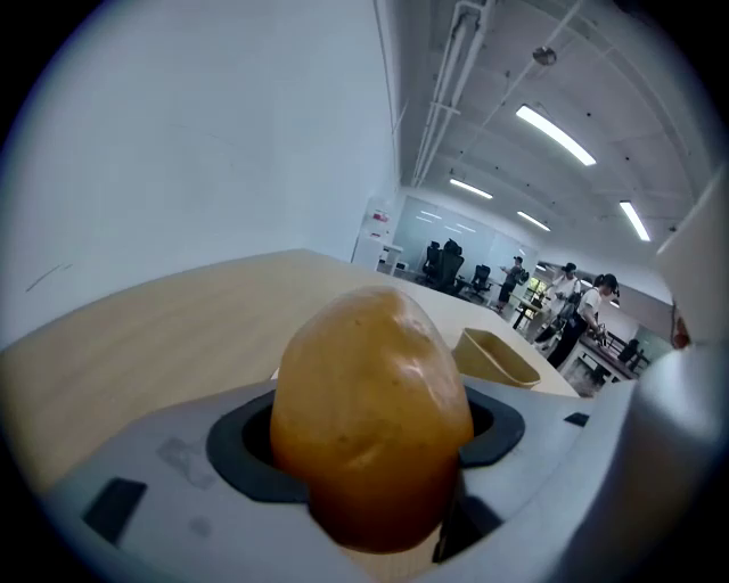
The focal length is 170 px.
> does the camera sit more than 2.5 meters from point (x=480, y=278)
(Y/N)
Y.
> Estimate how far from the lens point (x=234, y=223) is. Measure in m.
Around 0.361 meters.
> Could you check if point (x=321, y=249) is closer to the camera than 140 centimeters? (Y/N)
Y.
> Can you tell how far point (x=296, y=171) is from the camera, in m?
0.505 meters from the camera.
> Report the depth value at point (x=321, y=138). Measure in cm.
53.4 centimeters, roughly.
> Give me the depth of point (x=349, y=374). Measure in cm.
Roughly 6.0 centimeters from the viewpoint.
